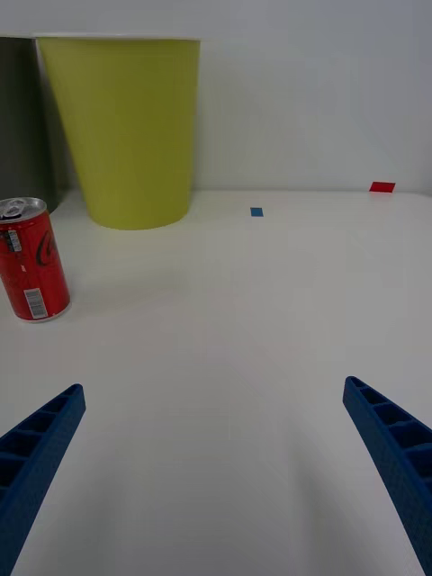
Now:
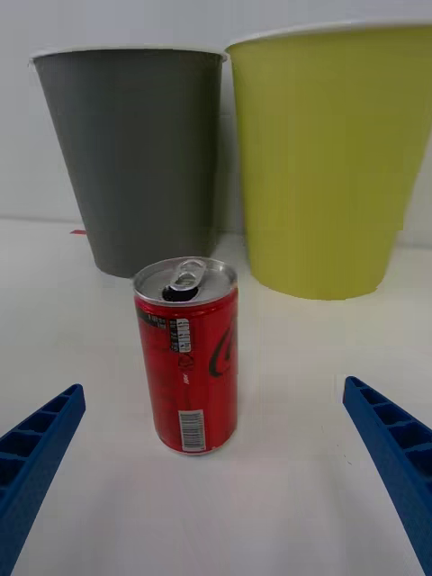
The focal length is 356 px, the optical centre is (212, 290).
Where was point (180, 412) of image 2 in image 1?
[25, 291]
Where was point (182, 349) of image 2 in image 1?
[16, 249]
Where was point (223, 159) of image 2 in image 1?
[56, 123]
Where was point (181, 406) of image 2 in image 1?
[24, 287]
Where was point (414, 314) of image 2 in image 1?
[200, 232]
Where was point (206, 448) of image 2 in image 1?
[48, 315]
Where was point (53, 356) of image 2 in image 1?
out of view
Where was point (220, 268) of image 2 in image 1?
[36, 203]
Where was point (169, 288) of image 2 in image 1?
[3, 215]
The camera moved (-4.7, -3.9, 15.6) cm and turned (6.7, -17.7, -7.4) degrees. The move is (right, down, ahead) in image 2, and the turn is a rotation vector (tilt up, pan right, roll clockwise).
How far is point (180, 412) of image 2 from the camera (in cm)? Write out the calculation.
In image 1: (25, 291)
Lens distortion: small
With the camera's turn undone = (25, 291) rotated by (-6.7, 17.7, 7.4) degrees = (147, 316)
Shift in y = 316 - 412 = -96 px
Pixels from centre = 316 - 290 = 26 px
Depth = (focal length * move down - pixels from centre * move ahead) / shift = (356 * (-3.9) - 26 * 15.6) / (-96) = (-1388.4 - 405.6) / (-96) = -1794 / (-96) = 18.7 cm
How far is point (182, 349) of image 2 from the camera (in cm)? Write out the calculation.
In image 1: (16, 249)
Lens distortion: small
With the camera's turn undone = (16, 249) rotated by (-6.7, 17.7, 7.4) degrees = (146, 278)
Shift in y = 278 - 349 = -71 px
Pixels from centre = 278 - 290 = -12 px
Depth = (focal length * move down - pixels from centre * move ahead) / shift = (356 * (-3.9) - (-12) * 15.6) / (-71) = (-1388.4 - (-187.2)) / (-71) = -1201.2 / (-71) = 16.9 cm
